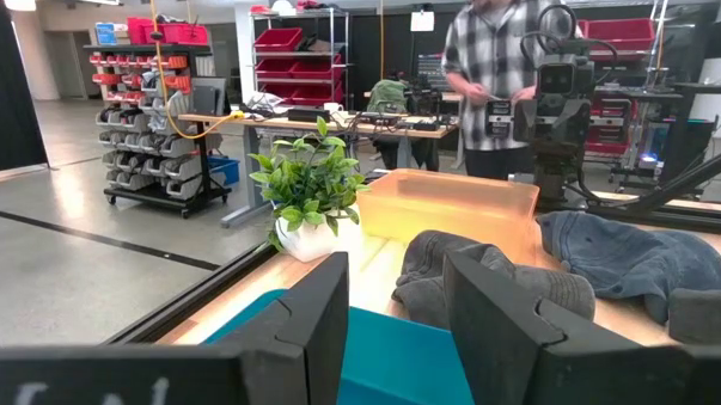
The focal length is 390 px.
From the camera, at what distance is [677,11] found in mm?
3279

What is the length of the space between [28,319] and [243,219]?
1454mm

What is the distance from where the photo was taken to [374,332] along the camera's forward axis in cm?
30.2

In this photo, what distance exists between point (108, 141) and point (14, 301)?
165.4 cm

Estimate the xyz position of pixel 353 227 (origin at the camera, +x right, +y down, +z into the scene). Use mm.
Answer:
(-11, 41, 630)

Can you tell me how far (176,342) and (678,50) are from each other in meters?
4.307

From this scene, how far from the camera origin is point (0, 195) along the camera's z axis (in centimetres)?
353.3

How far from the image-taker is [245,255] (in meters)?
0.507

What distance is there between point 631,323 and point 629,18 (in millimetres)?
4281

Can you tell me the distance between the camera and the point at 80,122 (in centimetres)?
541.6

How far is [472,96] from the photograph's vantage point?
1541 mm

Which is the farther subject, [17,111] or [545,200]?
[17,111]

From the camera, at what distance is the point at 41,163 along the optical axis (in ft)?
13.159

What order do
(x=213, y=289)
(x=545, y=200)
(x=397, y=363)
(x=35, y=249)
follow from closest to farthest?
(x=397, y=363)
(x=213, y=289)
(x=545, y=200)
(x=35, y=249)

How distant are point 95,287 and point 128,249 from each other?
1.600 feet

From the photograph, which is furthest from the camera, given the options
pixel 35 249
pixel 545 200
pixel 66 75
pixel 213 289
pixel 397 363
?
pixel 66 75

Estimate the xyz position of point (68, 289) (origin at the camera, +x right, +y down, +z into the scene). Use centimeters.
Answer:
(-155.9, 46.7, 205.7)

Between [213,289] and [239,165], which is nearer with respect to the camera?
[213,289]

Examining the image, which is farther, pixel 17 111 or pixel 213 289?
pixel 17 111

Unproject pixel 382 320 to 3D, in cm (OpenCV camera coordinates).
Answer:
(1.7, 9.1, 29.7)

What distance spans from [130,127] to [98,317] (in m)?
1.754

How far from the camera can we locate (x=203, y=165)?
10.568 feet

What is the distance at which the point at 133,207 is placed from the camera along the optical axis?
129.23 inches
